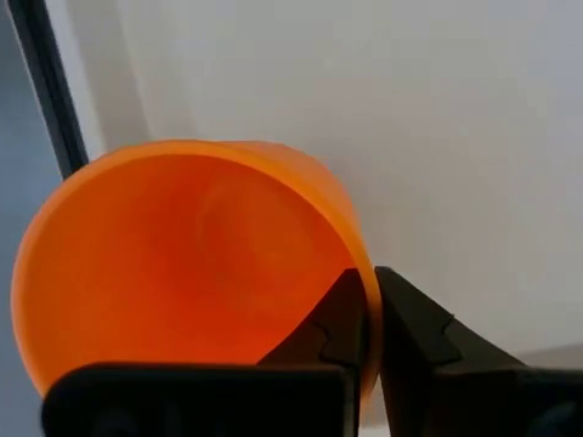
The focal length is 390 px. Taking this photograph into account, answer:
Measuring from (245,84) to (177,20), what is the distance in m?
0.044

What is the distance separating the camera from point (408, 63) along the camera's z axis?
0.170 m

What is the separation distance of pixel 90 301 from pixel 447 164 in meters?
0.146

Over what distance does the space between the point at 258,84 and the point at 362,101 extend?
4.9 cm

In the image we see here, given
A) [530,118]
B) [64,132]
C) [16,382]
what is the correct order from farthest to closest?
[16,382] > [64,132] > [530,118]

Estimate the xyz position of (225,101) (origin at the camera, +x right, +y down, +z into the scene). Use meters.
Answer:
(-0.031, -0.055, 0.187)

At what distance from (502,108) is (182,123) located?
0.477ft

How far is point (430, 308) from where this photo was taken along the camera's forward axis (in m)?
0.078

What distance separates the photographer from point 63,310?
106 mm

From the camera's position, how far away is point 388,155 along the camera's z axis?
175mm

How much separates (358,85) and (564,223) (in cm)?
10.9

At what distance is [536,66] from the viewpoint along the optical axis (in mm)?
160

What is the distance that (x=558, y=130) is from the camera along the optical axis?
160 millimetres

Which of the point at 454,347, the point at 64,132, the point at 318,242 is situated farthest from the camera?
the point at 64,132

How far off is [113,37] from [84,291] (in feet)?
0.431

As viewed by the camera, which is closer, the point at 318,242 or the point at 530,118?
the point at 318,242

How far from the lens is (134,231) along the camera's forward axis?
12.3cm

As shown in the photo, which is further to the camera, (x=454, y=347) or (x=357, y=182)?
(x=357, y=182)

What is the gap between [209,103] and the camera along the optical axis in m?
0.188

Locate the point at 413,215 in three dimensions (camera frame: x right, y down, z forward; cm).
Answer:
(5.6, -0.1, 17.5)

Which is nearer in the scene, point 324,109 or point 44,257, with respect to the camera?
point 44,257

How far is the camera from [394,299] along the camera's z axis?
8.3 centimetres

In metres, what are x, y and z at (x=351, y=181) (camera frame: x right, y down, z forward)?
(0.028, -0.017, 0.179)
